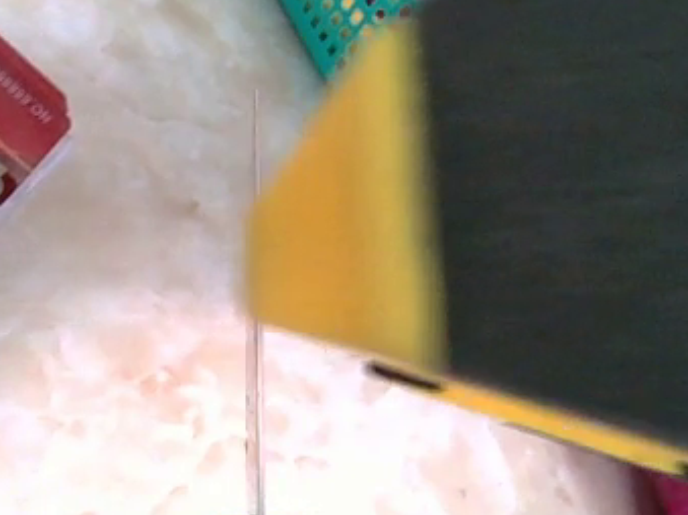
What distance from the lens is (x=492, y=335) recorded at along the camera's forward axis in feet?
0.231

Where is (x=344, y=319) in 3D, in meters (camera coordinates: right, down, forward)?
(0.000, 0.006, 0.080)

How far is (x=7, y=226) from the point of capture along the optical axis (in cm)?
27.1

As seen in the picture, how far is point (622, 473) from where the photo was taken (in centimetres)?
47.8

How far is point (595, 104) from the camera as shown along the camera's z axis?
0.072 meters

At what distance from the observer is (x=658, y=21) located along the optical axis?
72mm

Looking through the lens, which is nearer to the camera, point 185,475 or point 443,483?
point 185,475

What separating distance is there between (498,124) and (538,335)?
0.020 metres

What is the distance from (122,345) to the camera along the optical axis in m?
0.280

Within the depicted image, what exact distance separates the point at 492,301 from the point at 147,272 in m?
0.251

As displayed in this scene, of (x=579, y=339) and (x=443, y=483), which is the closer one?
(x=579, y=339)

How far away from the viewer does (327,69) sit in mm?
468

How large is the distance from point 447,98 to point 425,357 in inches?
0.96

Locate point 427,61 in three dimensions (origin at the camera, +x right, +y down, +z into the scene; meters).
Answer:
(0.008, -0.019, 0.078)

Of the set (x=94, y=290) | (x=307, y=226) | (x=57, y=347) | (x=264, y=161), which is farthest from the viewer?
(x=264, y=161)

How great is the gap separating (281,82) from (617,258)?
39.4 cm

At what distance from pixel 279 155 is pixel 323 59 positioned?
8.9 centimetres

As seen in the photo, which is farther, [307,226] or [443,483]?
[443,483]

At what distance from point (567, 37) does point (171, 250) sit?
26.3 centimetres

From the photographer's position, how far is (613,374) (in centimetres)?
6.6

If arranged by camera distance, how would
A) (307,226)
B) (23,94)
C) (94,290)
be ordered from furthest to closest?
(94,290) > (23,94) > (307,226)

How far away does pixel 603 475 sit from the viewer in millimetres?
462

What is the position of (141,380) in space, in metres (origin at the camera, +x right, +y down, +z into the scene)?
(-0.072, 0.044, 0.277)
